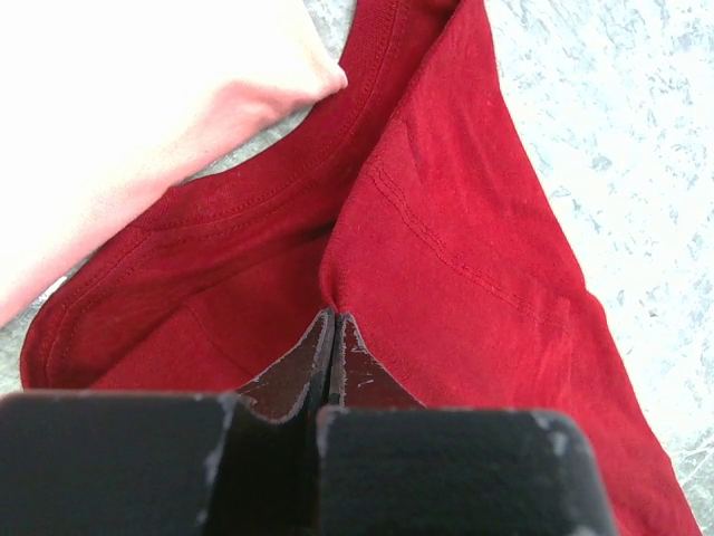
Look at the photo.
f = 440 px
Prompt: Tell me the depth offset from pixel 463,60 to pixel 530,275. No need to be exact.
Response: The offset in depth of pixel 530,275 relative to pixel 463,60 is 52 mm.

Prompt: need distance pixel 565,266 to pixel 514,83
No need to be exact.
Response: The 3D distance between pixel 565,266 and pixel 514,83 comes to 121 mm.

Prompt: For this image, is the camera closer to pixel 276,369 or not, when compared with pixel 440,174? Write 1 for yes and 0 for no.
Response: 1

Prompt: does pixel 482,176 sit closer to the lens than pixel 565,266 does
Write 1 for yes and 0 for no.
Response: 1

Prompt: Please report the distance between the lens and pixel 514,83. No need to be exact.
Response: The camera sees pixel 514,83 at a depth of 251 mm.

